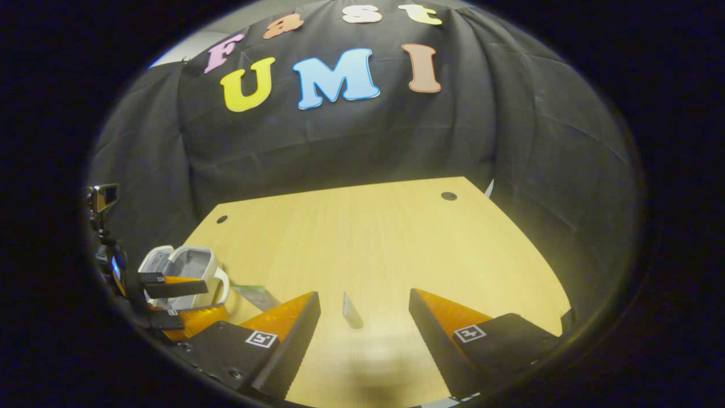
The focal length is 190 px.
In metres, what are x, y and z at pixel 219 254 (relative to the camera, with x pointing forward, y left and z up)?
(0.362, 0.381, -0.150)

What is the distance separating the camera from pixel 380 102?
612 mm

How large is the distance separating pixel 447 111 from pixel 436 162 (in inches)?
10.36

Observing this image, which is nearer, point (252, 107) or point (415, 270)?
point (415, 270)

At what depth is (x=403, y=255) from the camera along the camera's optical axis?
340 mm

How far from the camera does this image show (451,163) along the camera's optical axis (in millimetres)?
704

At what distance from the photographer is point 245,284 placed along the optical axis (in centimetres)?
28.9

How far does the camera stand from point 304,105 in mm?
617

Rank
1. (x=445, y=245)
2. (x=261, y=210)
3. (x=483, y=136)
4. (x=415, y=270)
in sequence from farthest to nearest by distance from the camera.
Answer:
1. (x=483, y=136)
2. (x=261, y=210)
3. (x=445, y=245)
4. (x=415, y=270)

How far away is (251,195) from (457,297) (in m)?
0.90

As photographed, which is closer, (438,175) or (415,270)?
(415,270)

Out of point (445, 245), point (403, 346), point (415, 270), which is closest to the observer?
point (403, 346)

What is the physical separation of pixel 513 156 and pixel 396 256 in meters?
0.69

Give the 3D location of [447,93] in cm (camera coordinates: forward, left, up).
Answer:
(58.0, -35.7, 52.8)

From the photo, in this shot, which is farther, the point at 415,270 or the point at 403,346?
the point at 415,270

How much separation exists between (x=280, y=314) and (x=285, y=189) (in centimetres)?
73.9

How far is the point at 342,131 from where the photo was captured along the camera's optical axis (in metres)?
0.66

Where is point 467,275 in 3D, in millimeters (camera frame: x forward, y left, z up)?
(273, -193, -146)

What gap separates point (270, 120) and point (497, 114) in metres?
1.00

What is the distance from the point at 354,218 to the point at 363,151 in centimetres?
36.3

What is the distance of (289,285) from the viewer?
29.1 centimetres

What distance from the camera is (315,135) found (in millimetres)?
667

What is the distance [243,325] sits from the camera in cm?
7.0
